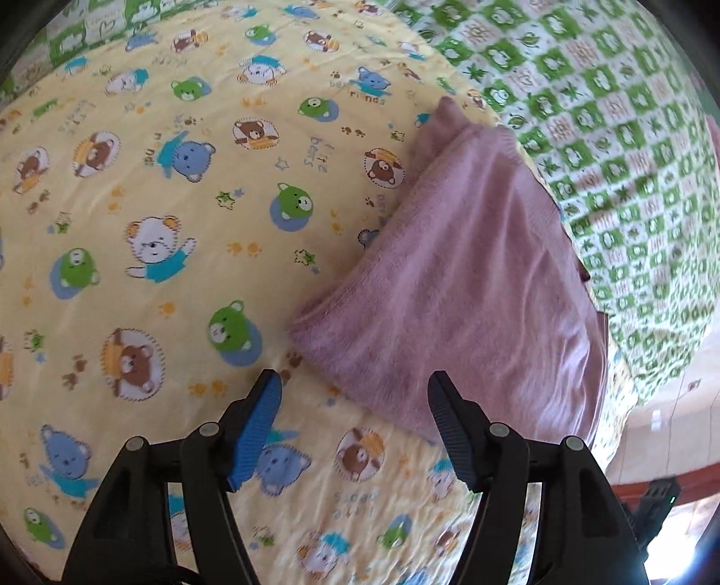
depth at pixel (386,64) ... 18.3 cm
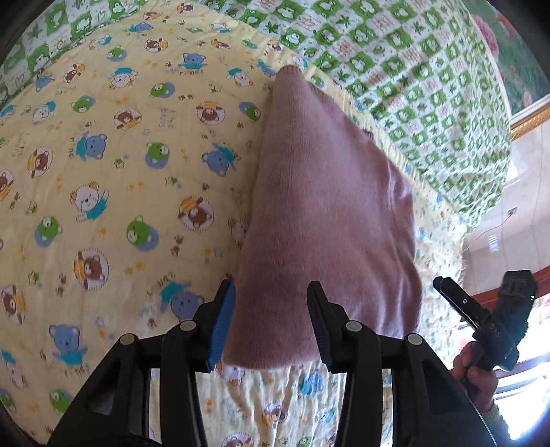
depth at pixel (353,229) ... 17.5 cm
